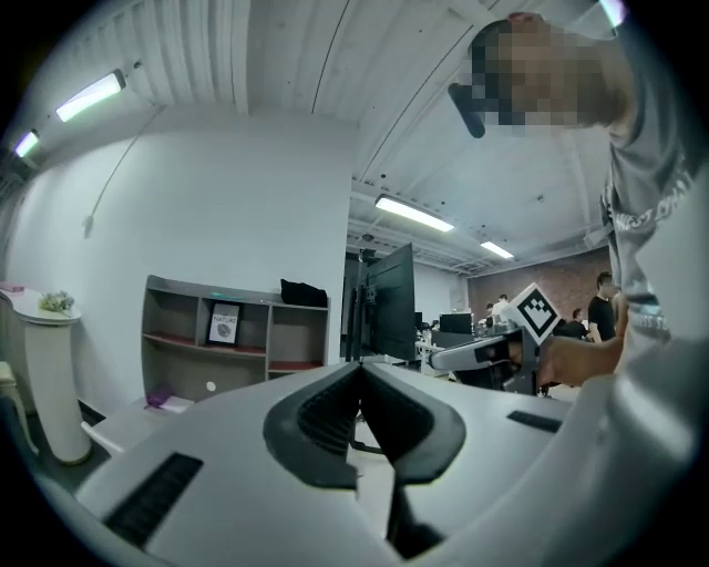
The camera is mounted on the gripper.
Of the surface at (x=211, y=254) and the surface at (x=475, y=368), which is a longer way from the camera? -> The surface at (x=211, y=254)
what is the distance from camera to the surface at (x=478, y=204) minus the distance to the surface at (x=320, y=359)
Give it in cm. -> Roughly 129.6 cm
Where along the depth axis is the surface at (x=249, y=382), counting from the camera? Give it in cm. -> Roughly 65.8 cm
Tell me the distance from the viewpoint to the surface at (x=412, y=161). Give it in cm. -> Roughly 157.9 cm
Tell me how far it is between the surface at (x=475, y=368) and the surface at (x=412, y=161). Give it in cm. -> Roughly 209.0 cm
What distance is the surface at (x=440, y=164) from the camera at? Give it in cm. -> Roughly 155.7 cm
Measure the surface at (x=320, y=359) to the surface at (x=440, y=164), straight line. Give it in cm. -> Roughly 220.9 cm
